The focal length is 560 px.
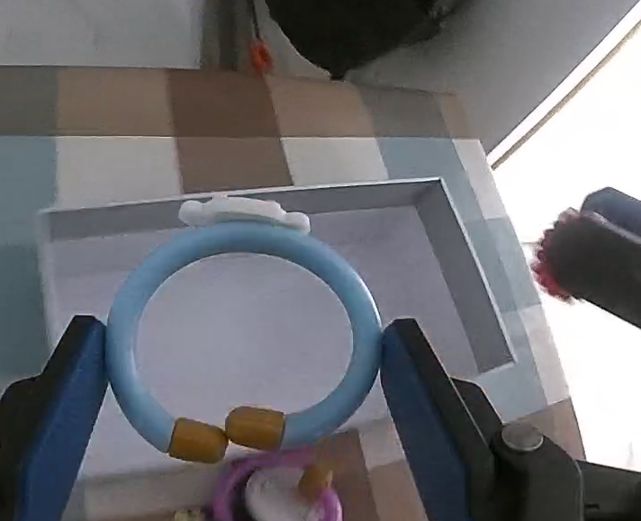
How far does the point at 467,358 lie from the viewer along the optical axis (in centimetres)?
25.4

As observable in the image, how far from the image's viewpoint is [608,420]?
94.1 cm

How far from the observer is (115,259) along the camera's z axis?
0.227m

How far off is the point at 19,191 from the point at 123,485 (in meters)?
0.145

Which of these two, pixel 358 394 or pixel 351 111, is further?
pixel 351 111

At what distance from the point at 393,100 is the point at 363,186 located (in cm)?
14.8

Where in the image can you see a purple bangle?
(279,516)

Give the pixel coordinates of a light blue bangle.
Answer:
(243, 273)

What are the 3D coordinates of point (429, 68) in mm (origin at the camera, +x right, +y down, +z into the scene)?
(125, -207, 580)

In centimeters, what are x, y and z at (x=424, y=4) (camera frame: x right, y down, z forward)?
(9.8, -22.3, 45.1)

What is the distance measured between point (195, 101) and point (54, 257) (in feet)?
0.449

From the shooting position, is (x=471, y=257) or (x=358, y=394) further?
(x=471, y=257)

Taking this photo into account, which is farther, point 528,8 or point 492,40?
point 492,40

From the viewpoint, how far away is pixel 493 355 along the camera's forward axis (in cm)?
24.0

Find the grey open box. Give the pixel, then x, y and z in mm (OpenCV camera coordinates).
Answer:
[468, 264], at (68, 3, 250)

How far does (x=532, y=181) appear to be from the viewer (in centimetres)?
58.5

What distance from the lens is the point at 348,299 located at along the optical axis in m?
0.125

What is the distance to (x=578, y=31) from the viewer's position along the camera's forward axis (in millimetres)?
396

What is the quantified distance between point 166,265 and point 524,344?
0.848 feet

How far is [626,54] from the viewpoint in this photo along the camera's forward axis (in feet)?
1.297
